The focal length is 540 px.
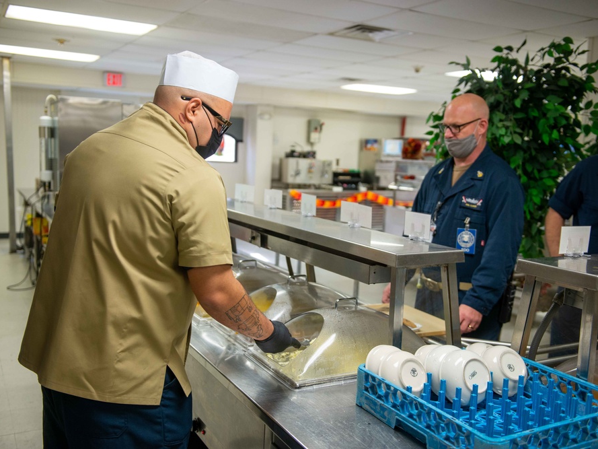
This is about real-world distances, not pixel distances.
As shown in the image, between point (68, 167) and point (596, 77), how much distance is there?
451 cm

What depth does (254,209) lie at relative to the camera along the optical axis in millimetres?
2591

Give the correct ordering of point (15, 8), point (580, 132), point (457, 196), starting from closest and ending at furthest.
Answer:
point (457, 196) < point (580, 132) < point (15, 8)

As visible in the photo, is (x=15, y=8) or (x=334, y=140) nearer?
(x=15, y=8)

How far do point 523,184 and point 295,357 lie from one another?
7.40 feet

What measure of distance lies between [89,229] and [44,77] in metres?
7.58

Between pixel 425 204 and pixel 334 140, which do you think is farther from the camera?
pixel 334 140

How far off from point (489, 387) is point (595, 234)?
67.9 inches

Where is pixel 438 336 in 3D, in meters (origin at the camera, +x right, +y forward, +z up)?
(0.59, 2.28, -0.47)

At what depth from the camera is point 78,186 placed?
4.31 ft

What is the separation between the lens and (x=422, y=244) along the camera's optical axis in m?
1.75

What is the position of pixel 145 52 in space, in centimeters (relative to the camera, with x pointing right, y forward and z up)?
(-179, 631, 200)

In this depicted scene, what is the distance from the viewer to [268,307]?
2.07 metres

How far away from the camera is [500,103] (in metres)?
3.26

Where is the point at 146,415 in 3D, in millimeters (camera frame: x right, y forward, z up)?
(-379, 1343, -472)

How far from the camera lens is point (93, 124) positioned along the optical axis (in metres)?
5.62

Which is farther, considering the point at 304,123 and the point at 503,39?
the point at 304,123

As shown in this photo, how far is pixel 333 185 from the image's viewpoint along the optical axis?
34.6 feet

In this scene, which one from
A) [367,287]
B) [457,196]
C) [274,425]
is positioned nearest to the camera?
[274,425]

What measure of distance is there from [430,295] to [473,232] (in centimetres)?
37

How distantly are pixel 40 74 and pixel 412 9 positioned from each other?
6.00 meters

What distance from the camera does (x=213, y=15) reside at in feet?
14.5

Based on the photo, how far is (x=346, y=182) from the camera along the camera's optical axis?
10.6 m
